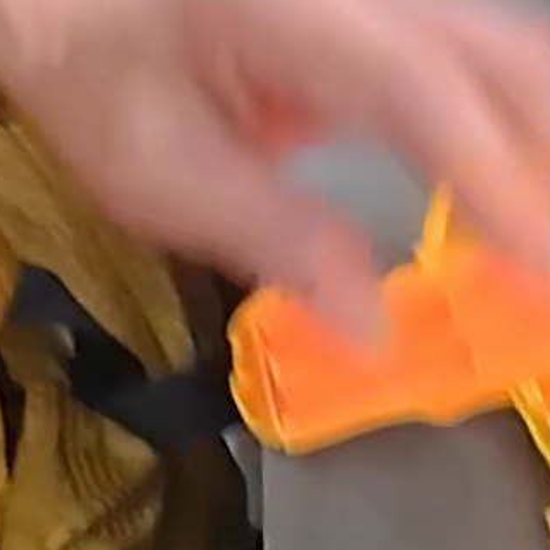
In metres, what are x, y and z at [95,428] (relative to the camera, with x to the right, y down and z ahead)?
(-0.058, 0.050, 0.344)

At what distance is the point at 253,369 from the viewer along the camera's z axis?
279mm

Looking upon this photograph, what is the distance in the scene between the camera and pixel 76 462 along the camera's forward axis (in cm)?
33.4

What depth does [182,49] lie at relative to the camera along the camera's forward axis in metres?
0.187

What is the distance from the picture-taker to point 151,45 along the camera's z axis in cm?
19.0

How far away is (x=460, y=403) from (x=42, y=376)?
5.29 inches

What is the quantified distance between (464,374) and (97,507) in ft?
0.445

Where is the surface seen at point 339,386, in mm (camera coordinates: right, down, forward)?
(17, 30, 273)

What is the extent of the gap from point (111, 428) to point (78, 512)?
31 millimetres

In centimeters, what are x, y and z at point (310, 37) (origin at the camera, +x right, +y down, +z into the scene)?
(0.6, -4.1, 17.9)

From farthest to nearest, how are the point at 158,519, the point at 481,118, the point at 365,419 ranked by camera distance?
the point at 158,519 → the point at 365,419 → the point at 481,118

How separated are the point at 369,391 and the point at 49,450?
0.366 ft

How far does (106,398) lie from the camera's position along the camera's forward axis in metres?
0.332

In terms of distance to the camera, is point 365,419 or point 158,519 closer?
point 365,419

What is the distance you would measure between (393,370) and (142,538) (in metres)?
0.130

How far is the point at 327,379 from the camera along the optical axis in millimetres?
273

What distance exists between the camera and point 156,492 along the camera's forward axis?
0.363 meters

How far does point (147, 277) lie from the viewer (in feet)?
1.408

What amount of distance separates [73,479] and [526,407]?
0.150 metres

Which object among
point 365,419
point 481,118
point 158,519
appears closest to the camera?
point 481,118

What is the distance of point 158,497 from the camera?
1.194 ft

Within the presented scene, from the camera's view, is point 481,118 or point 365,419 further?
point 365,419
